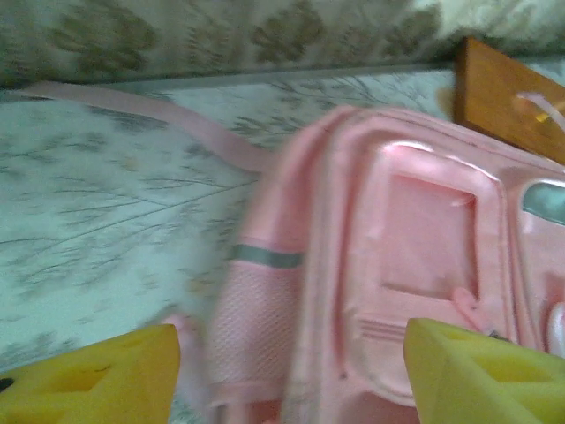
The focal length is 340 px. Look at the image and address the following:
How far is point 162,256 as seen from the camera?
226 millimetres

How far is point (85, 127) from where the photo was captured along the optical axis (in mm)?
236

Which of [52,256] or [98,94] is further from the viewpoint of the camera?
[98,94]

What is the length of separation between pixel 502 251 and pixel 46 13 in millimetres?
326

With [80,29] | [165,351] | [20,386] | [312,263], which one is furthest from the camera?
[80,29]

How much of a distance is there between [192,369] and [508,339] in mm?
191

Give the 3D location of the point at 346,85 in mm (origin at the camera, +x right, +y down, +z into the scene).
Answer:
(58, -120, 324)

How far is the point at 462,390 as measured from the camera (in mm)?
64

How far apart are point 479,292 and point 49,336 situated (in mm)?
259

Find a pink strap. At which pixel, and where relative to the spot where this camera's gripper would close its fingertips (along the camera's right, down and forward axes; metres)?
(150,108), offset (-0.103, -0.112, 0.162)

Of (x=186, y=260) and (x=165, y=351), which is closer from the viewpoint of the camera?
(x=165, y=351)

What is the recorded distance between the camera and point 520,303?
21.6cm

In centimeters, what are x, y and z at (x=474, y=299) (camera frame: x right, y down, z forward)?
(11.9, 5.5, 21.4)

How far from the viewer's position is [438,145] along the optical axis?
0.779ft

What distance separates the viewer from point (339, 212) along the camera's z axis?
0.206 metres

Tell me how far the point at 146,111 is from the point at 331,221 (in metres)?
0.161

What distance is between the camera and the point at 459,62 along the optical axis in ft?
1.250

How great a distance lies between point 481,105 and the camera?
0.352 meters
